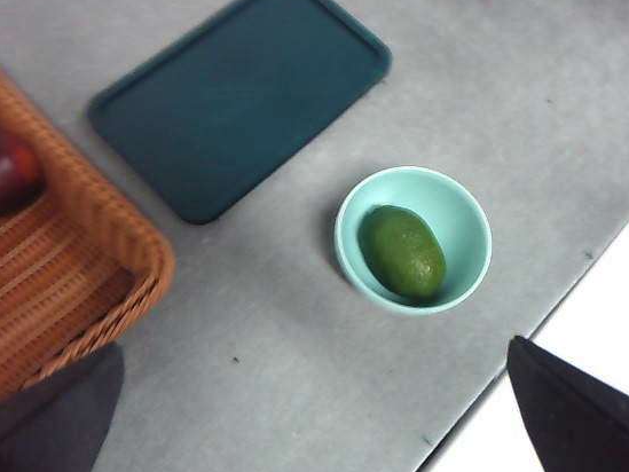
Query: Which object, point (543, 131) or the bowl located at (465, 217), has more distance to the camera?
Result: Point (543, 131) is the more distant one.
Query: Which object has the greater depth, point (490, 37) or point (563, 423)?
Result: Point (490, 37) is the farther one.
Query: What's the camera depth reading for point (322, 142)? Report lengths in m. A rough figure will do.
Result: That's 0.49 meters.
Query: Determine whether point (622, 253) is positioned at a distance of less than 0.3 meters from the camera.
Result: No.
Query: Would you say point (220, 122) sits under 1 meter away from the camera?
Result: Yes.
Query: If I'm looking through this camera, how far away is point (305, 396)? Report lengths in m. A rough figure will do.
Result: About 0.41 meters.
Query: How far is the bowl located at (465, 217) from point (622, 253)? Report lengths in m. A rough figure will do.
Result: About 0.16 meters.
